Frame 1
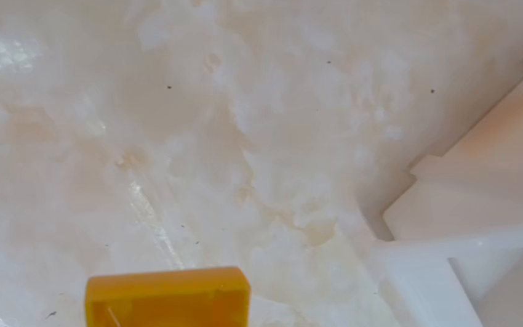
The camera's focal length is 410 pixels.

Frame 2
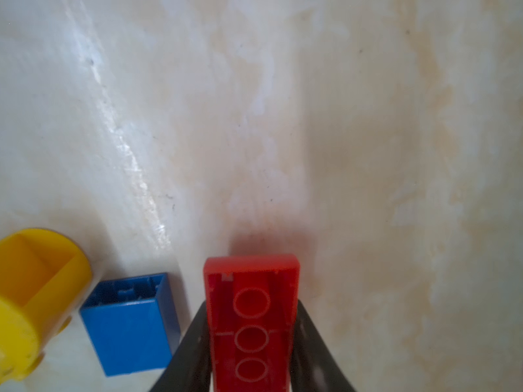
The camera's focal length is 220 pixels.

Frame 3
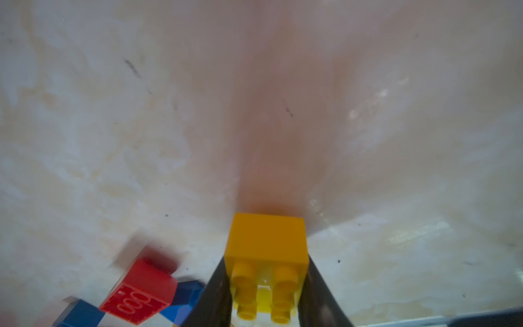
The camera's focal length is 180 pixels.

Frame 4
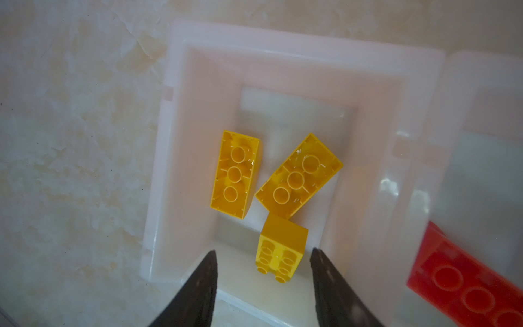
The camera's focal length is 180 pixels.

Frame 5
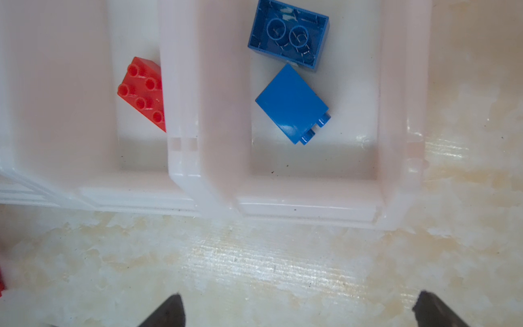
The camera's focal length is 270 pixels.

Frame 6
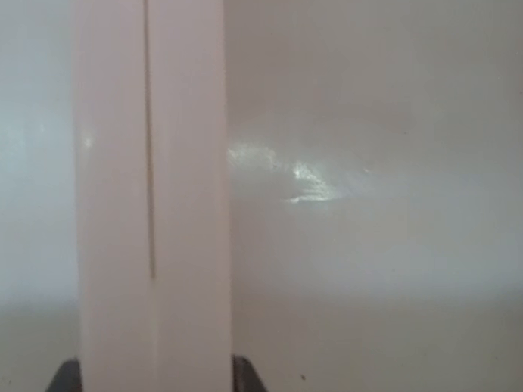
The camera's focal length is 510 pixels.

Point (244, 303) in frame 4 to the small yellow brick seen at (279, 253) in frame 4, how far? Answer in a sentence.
The distance is about 46 mm.

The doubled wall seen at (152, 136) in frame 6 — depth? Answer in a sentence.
It's roughly 72 mm from the lens.

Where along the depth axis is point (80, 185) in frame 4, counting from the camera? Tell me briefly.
Depth: 235 mm.

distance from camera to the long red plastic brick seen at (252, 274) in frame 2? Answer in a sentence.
I'd say 74 mm.

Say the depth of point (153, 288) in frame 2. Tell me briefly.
Roughly 101 mm.

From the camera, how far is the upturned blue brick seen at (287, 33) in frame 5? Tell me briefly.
Approximately 181 mm.

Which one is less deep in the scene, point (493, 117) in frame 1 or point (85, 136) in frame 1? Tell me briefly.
Point (85, 136) in frame 1, I think.

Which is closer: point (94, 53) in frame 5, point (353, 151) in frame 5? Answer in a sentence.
The nearer one is point (353, 151) in frame 5.

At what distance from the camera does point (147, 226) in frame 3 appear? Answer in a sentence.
The depth is 116 mm.

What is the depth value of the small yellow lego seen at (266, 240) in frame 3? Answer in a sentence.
The camera is 73 mm from the small yellow lego seen at (266, 240) in frame 3.

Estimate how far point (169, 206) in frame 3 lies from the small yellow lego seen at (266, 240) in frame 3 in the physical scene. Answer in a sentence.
They're about 63 mm apart.

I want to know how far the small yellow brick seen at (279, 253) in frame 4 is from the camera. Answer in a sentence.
I'd say 132 mm.

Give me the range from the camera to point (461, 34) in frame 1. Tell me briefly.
Close to 264 mm.

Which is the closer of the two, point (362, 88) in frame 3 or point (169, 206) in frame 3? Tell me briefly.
Point (362, 88) in frame 3, by the look of it.

